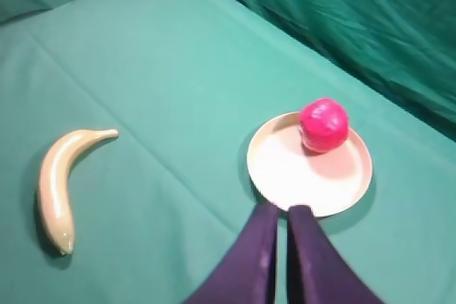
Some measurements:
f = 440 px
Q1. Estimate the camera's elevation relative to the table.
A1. ~557 millimetres

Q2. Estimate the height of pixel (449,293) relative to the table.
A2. ~0 millimetres

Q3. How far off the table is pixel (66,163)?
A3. ~22 millimetres

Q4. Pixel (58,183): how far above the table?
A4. ~30 millimetres

